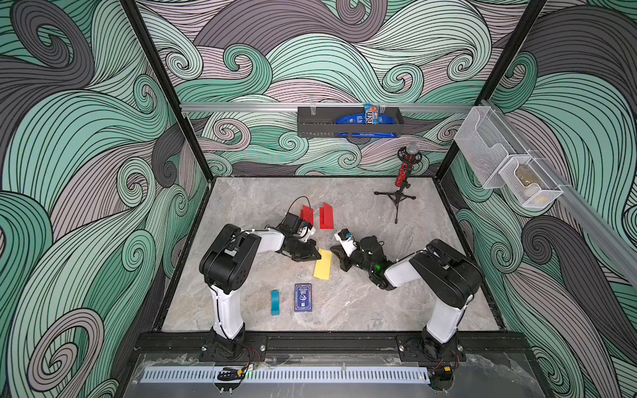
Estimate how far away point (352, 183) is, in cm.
121.8
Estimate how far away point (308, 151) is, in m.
1.168
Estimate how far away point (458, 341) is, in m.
0.754
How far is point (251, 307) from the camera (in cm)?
83.0
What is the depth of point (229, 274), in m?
0.506
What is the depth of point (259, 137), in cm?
110.6
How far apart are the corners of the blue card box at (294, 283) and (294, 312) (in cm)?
9.3
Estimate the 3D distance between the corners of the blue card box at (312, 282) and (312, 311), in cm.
9.3
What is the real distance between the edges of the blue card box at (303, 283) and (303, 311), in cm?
9.1
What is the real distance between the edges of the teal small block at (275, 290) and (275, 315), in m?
0.082
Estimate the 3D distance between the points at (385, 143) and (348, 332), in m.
0.808
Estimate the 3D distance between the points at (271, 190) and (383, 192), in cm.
54.6
